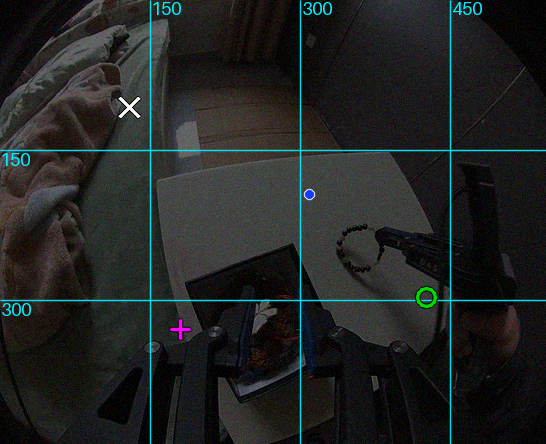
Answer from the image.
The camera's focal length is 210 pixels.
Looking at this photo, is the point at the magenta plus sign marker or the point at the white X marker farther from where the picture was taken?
Of the two, the point at the magenta plus sign marker and the point at the white X marker, the farther is the point at the white X marker.
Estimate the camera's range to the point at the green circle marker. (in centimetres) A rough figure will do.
Relative to the camera, the point at the green circle marker sits at a depth of 28 centimetres.
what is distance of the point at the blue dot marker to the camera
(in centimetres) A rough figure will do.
The photo places the point at the blue dot marker at a depth of 29 centimetres.
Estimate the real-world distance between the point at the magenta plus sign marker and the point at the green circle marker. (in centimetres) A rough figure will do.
The vector from the point at the magenta plus sign marker to the point at the green circle marker has a length of 37 centimetres.
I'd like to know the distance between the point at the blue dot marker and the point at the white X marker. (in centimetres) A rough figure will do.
The straight-line distance between the point at the blue dot marker and the point at the white X marker is 40 centimetres.
